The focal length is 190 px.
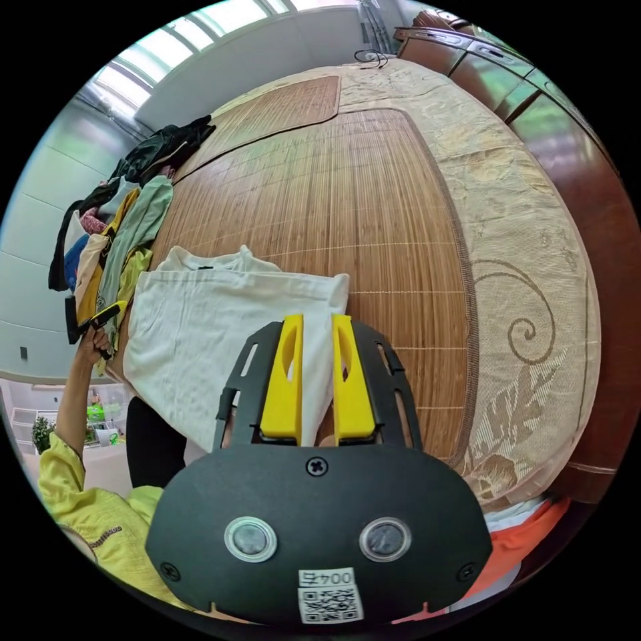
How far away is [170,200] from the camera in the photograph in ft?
1.404

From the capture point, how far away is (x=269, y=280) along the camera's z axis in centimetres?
24.3

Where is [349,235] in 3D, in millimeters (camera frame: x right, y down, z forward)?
(43, -124, 243)

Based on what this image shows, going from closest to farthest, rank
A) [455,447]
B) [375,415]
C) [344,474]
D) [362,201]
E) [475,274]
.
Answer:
[344,474]
[375,415]
[455,447]
[475,274]
[362,201]

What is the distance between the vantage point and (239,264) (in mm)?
279

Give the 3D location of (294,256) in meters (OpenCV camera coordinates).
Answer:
(-0.035, -0.099, 0.263)

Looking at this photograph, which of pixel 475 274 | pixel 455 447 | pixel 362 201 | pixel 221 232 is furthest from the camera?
pixel 221 232

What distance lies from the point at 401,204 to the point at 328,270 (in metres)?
0.148

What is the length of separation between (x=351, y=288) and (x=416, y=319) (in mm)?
88

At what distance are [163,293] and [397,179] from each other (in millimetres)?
530

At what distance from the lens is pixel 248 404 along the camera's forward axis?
6.6cm

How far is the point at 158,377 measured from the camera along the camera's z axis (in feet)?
1.056

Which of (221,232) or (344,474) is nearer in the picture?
(344,474)

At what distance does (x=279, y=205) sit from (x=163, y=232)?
434 mm

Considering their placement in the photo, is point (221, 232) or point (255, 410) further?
point (221, 232)

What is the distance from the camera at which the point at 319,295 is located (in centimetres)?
23.1

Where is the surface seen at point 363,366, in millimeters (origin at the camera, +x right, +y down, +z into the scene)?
(20, 19, 82)

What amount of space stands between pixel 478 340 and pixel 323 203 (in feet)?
0.957

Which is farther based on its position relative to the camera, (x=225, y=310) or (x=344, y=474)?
(x=225, y=310)

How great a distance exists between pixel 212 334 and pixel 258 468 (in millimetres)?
285

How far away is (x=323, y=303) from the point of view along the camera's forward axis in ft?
0.750

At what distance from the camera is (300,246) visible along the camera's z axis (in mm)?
263

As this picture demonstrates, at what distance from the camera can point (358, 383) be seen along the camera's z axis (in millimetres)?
75
